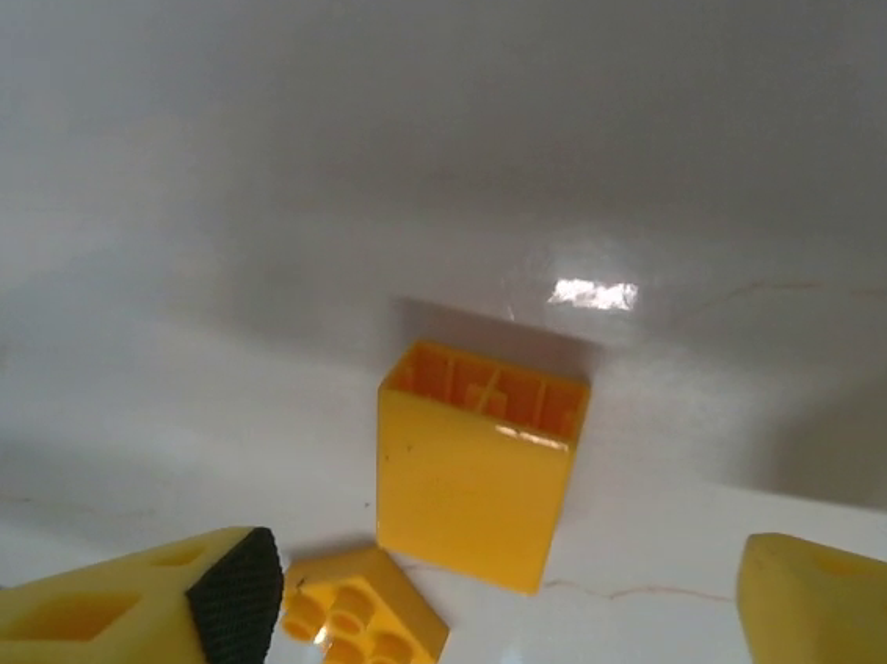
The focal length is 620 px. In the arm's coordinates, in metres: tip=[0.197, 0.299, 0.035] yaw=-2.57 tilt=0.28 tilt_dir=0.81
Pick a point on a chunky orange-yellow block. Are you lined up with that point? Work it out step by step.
Chunky orange-yellow block: pixel (350, 602)
Going straight down, the gripper lands at: (519, 524)
Error right in the picture ~ -0.039 m
Error up in the picture ~ -0.043 m
Picture right, in the arm's axes = (cos(yaw), sin(yaw)) = (cos(-2.57), sin(-2.57)) = (-0.841, -0.541)
Picture up, in the arm's axes = (-sin(yaw), cos(yaw)) = (0.541, -0.841)
Move = error right * picture right + error up * picture up = -0.039 * (-0.841, -0.541) + (-0.043) * (0.541, -0.841) = (0.010, 0.057) m
Goal = tip + move = (0.197, 0.299) + (0.010, 0.057) = (0.207, 0.356) m
Distance to move = sqrt(0.010**2 + 0.057**2) = 0.058 m
Lined up (within 0.02 m)? 0.058 >= 0.02, so no
